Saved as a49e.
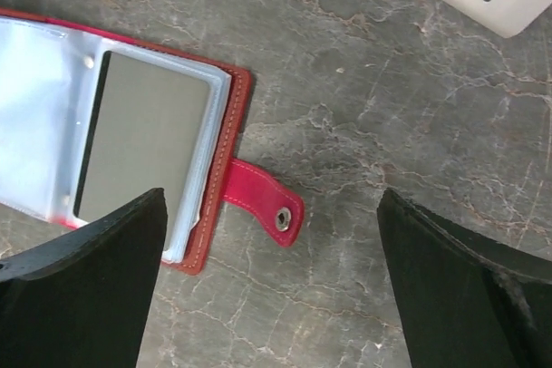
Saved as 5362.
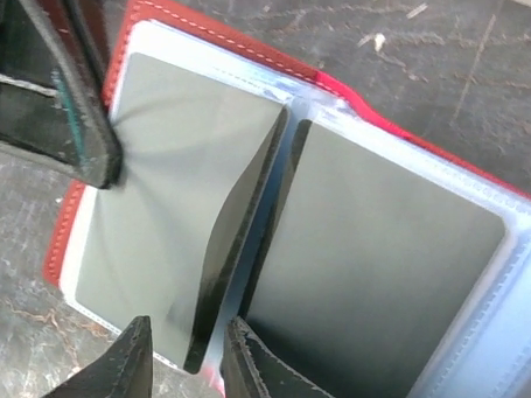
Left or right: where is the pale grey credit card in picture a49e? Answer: left
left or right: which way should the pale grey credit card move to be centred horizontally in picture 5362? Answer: left
